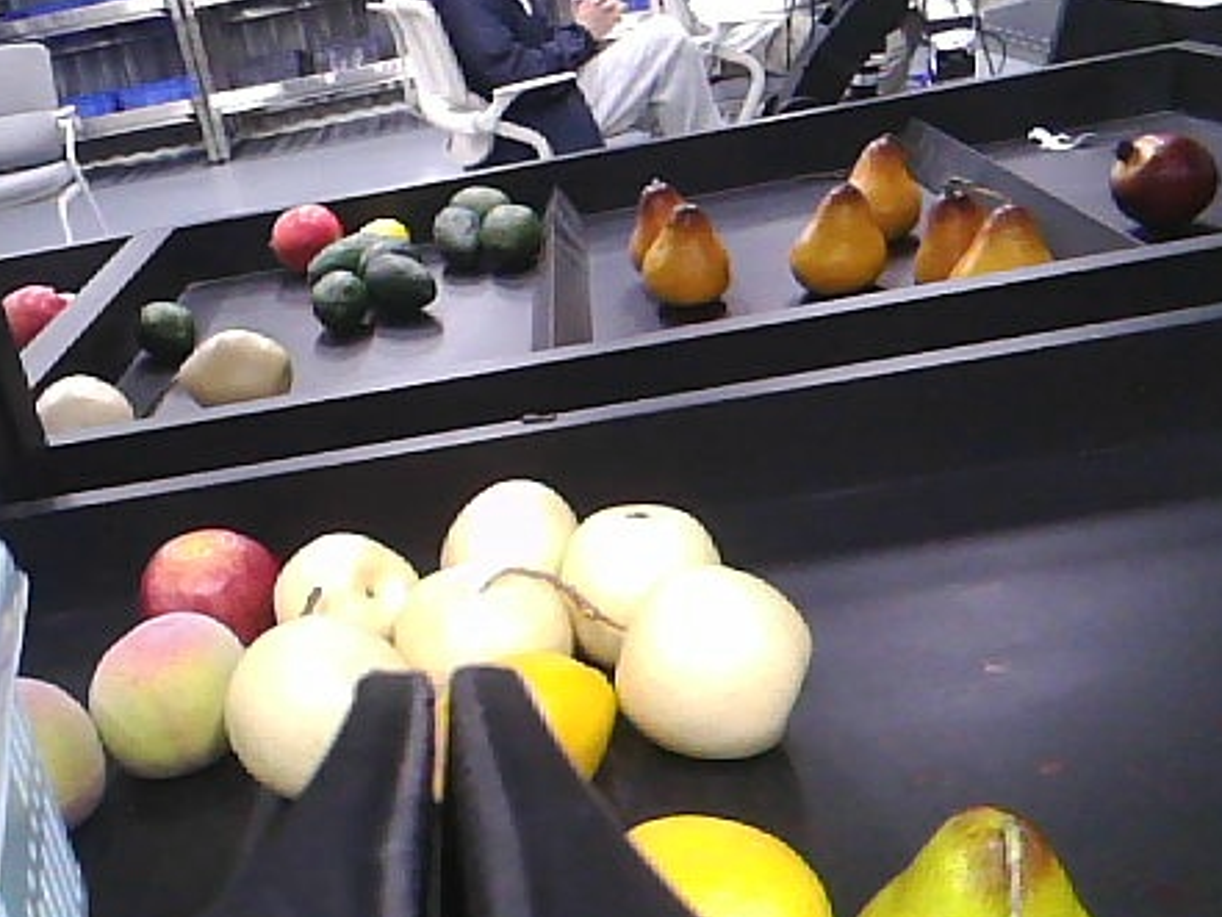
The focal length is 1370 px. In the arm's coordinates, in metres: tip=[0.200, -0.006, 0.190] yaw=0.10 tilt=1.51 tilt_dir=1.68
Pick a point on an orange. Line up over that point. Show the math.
Orange: pixel (752, 887)
Spot straight below the gripper: below the image
Offset right in the image ≈ 0.072 m
Offset up in the image ≈ 0.240 m
Image right, in the arm's axes = (cos(yaw), sin(yaw)) = (cos(0.10), sin(0.10)) = (0.995, 0.100)
Image up, in the arm's axes = (-sin(yaw), cos(yaw)) = (-0.100, 0.995)
Move = offset right × image right + offset up × image up = 0.072 × (0.995, 0.100) + 0.240 × (-0.100, 0.995) = (0.048, 0.246) m
New position = tip + move = (0.200, -0.006) + (0.048, 0.246) = (0.248, 0.240) m
Distance to move = √(0.048² + 0.246²) = 0.251 m
Lined up before moving (within 0.02 m)? 0.251 ≥ 0.02, so no
